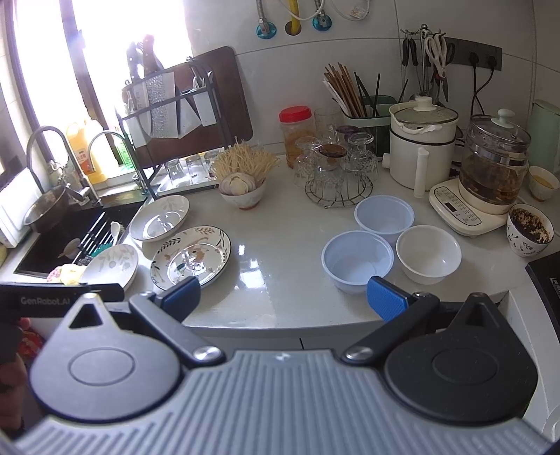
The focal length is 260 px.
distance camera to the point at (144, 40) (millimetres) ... 463
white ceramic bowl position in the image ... (429, 253)
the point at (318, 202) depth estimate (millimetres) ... 603
